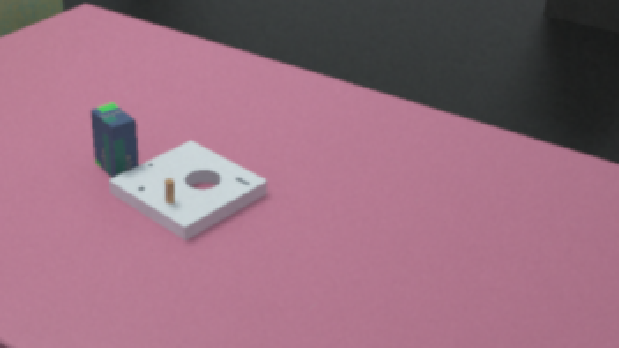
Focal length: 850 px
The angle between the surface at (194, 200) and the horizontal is 0°.
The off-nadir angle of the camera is 58°.
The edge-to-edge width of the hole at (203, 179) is 3.6 centimetres.
